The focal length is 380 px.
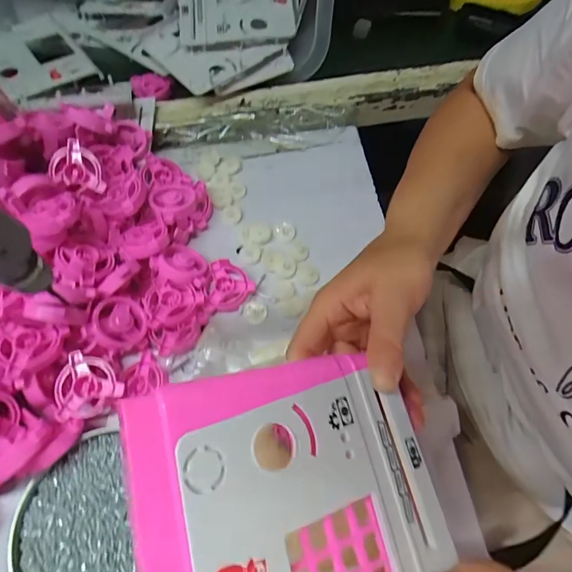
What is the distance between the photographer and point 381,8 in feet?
1.90

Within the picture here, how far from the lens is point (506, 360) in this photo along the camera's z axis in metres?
0.30

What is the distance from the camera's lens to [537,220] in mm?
233

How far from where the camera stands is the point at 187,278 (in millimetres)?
368

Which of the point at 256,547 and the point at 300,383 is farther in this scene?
the point at 300,383

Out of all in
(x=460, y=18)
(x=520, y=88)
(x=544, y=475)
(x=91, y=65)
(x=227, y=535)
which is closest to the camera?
(x=227, y=535)

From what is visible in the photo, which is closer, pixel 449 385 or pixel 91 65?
pixel 449 385

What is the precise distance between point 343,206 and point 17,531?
1.389 ft

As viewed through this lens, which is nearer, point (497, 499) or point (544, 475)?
point (544, 475)

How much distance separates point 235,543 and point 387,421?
0.11 m

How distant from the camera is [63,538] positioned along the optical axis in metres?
0.29

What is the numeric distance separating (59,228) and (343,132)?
0.34 meters

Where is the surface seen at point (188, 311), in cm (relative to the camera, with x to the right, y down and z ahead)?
(-9.3, 2.4, 35.7)

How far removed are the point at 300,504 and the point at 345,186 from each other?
35.4cm

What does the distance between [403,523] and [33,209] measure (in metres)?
0.36

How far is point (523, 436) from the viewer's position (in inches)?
13.30

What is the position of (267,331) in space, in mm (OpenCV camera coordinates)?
(-19, 46, 375)

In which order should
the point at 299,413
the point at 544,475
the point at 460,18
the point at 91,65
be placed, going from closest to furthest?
the point at 299,413 → the point at 544,475 → the point at 91,65 → the point at 460,18

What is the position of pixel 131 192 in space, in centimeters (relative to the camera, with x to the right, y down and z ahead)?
(-15.5, -9.4, 37.7)

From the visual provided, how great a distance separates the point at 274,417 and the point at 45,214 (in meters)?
0.27

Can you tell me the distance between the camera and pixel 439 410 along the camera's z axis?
0.999 feet

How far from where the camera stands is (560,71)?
9.75 inches

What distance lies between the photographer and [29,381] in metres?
0.31
